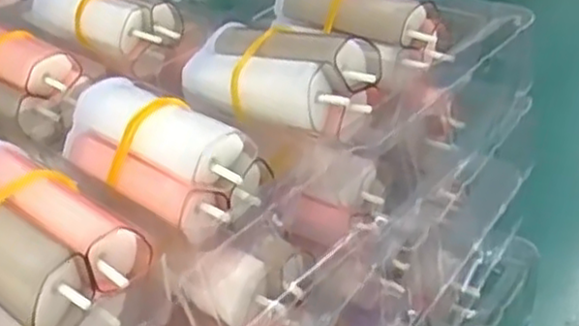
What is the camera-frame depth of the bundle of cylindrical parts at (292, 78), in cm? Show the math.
Opposite edges: (181, 78), (371, 109)
Actual size across the line of sight ≈ 6.3 cm
Size in the image = √((371 − 181)² + (109 − 78)²) = 193 px
Focal length ≈ 720 px
Depth = focal length × actual size / size in the image = 720 × 6.3 / 193 = 23.5 cm
